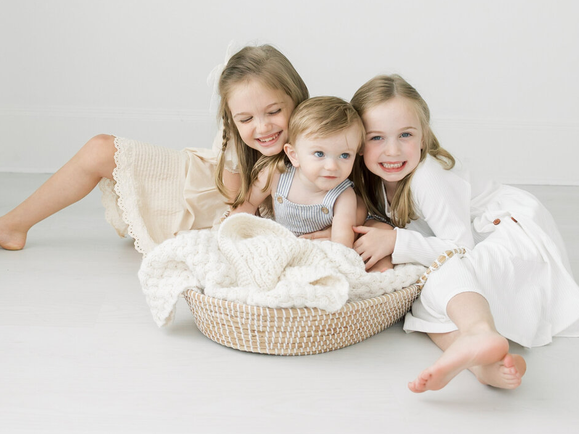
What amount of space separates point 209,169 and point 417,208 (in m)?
0.56

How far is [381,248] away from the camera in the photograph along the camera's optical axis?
148cm

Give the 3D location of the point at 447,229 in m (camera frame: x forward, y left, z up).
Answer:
(1.49, -0.33, -0.03)

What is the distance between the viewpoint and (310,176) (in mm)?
1530

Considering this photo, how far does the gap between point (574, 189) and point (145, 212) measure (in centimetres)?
176

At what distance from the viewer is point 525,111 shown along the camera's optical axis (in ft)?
9.14

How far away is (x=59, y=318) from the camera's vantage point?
145 centimetres

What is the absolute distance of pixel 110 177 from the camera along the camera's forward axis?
5.90 ft

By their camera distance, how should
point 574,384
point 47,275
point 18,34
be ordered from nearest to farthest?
point 574,384 < point 47,275 < point 18,34

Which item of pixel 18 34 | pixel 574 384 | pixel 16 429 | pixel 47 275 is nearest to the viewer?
pixel 16 429

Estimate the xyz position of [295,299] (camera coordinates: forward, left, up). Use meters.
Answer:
(1.26, -0.01, -0.14)

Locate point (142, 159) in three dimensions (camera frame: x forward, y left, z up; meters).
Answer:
(1.77, 0.36, 0.14)

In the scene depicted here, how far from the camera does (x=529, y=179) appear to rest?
2.85 meters

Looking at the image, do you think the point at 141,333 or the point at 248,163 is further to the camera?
the point at 248,163

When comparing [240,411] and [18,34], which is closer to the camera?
[240,411]

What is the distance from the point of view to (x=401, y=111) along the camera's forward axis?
1520 mm

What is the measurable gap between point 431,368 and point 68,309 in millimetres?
765

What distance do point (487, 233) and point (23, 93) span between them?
180 centimetres

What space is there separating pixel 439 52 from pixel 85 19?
1291 millimetres

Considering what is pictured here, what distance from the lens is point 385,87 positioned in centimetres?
155

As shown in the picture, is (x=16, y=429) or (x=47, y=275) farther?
(x=47, y=275)

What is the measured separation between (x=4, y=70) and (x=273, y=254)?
1.72 meters

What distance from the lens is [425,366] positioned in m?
1.31
